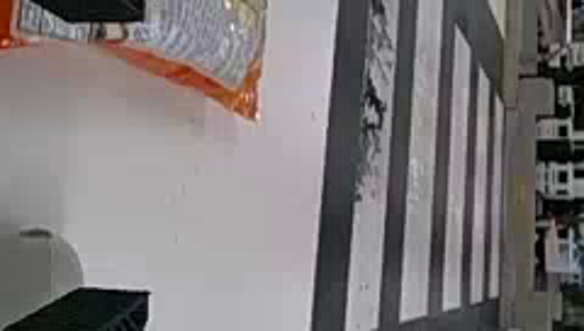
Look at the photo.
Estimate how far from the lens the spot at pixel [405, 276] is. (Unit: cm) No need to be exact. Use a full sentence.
The spot at pixel [405, 276] has a depth from the camera of 310 cm.

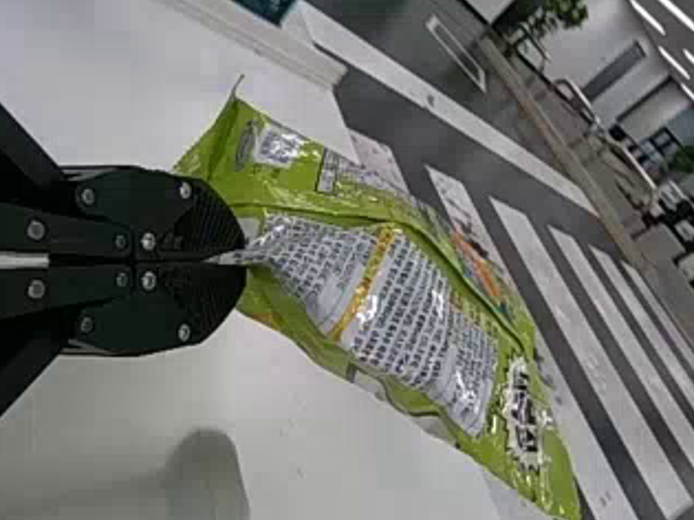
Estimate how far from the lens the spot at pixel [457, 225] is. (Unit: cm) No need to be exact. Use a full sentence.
The spot at pixel [457, 225] has a depth from the camera of 277 cm.

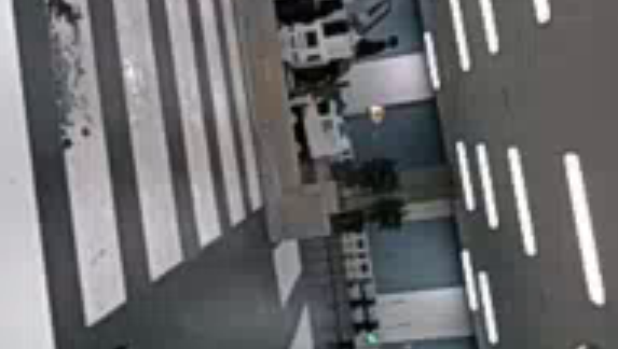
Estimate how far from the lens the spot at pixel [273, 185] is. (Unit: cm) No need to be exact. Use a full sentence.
The spot at pixel [273, 185] has a depth from the camera of 689 cm.

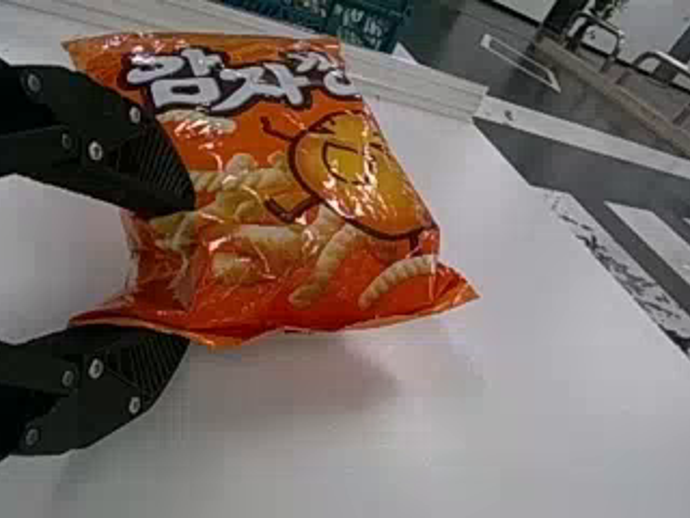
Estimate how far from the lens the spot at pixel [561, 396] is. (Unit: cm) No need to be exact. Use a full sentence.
The spot at pixel [561, 396] has a depth from the camera of 27 cm.

